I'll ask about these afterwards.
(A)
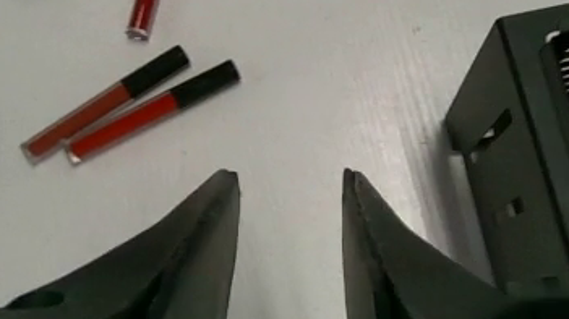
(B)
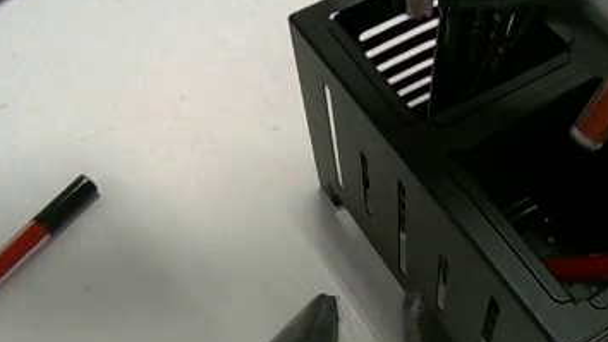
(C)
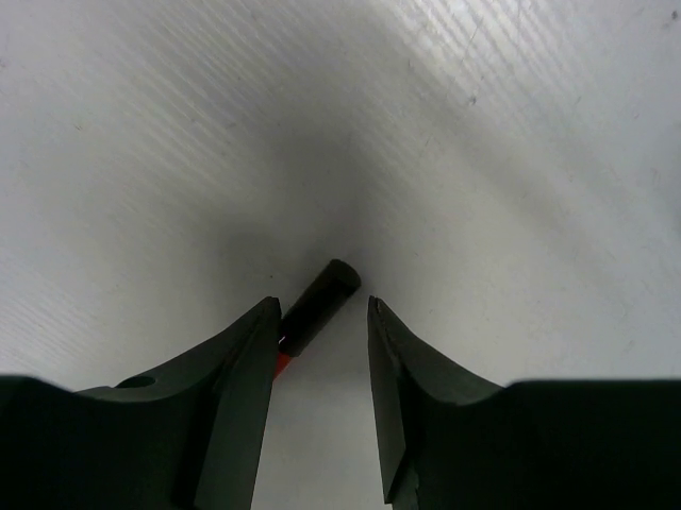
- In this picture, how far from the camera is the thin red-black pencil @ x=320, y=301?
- 14.8 cm
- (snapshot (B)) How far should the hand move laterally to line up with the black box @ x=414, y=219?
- right 1.3 cm
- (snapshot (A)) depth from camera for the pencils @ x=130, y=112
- 35.2 cm
